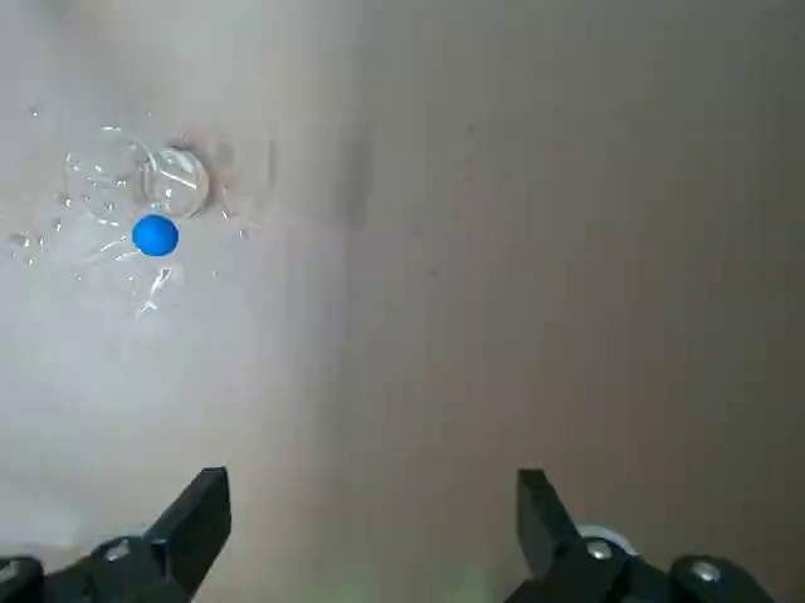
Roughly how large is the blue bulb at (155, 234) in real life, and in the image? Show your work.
Real size ≈ 3.2 cm
Endpoints: (155, 215), (155, 255)
Apparent size = 255 - 215 = 40 px
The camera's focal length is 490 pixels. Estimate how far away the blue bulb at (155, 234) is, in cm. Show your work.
Distance from the camera = focal length × real size / apparent size = 490 × 3.2 / 40 = 39.2 cm
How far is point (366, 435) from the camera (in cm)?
62.7
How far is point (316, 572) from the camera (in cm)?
66.1
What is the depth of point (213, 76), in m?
0.56
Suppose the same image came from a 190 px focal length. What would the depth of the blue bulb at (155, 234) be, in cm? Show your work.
Distance from the camera = focal length × real size / apparent size = 190 × 3.2 / 40 = 15.2 cm
